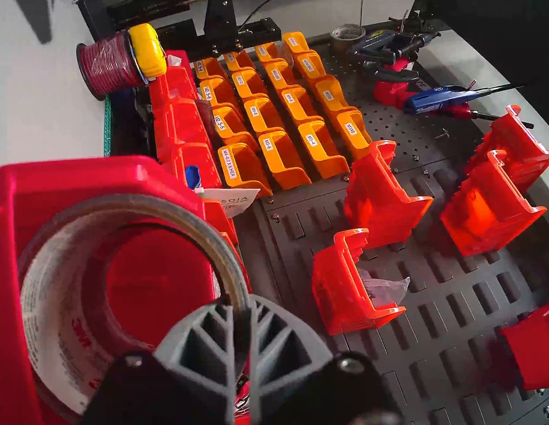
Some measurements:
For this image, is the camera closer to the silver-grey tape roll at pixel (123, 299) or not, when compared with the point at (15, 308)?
no
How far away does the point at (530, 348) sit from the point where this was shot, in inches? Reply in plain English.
In this image, the depth of the point at (530, 348) is roughly 14.6 inches.
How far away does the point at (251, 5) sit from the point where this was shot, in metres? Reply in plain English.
From the lens, the point at (251, 5) is about 1.163 metres away.
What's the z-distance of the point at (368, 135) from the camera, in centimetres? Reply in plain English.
The camera is separated from the point at (368, 135) by 62.5 centimetres.
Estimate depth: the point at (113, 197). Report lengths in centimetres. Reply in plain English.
The distance between the lens and the point at (113, 197) is 9.4 centimetres.
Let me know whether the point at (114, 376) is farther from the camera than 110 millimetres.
no
